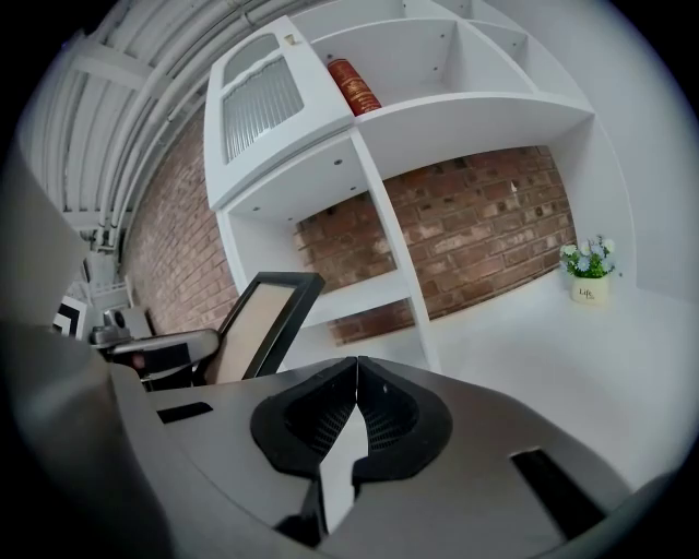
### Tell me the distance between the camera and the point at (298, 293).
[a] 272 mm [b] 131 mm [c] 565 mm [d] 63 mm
b

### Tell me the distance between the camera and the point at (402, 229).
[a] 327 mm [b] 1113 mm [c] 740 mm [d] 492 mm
d

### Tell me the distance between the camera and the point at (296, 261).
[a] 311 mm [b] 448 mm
b

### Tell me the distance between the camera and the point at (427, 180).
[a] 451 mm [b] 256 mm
a

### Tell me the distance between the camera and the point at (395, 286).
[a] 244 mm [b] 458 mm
a

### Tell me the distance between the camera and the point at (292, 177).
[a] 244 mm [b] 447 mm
a

